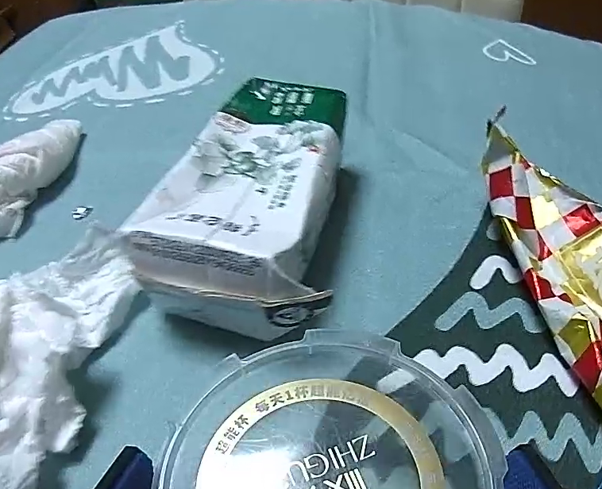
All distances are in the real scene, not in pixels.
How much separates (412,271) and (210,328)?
3.01 inches

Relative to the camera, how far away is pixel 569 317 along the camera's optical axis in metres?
0.14

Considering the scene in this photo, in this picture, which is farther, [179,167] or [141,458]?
[179,167]

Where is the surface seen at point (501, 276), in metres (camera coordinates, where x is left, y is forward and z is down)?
(-0.076, 0.177, 0.011)

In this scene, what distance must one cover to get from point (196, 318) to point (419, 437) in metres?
0.08

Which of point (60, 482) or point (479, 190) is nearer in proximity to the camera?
point (60, 482)

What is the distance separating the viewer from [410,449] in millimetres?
102

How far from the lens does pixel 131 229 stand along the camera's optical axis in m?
0.14

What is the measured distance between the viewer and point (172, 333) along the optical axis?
163 mm

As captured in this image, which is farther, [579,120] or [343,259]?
[579,120]

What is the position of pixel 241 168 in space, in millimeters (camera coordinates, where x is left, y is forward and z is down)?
(21, 169, -27)

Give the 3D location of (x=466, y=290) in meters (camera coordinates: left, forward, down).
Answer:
(-0.061, 0.172, 0.016)

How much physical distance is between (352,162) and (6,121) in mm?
247

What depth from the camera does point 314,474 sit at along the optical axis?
99 millimetres

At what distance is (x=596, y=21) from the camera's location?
49.4cm

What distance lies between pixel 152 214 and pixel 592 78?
13.59 inches

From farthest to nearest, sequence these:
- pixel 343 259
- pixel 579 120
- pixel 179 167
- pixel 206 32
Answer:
pixel 206 32
pixel 579 120
pixel 343 259
pixel 179 167

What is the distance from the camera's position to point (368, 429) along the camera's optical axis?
106 millimetres

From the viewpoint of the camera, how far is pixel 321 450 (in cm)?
10.3

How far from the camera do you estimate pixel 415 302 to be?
0.17m

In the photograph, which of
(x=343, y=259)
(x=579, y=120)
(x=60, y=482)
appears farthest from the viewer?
(x=579, y=120)

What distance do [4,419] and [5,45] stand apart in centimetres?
229.0

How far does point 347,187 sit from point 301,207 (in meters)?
0.07
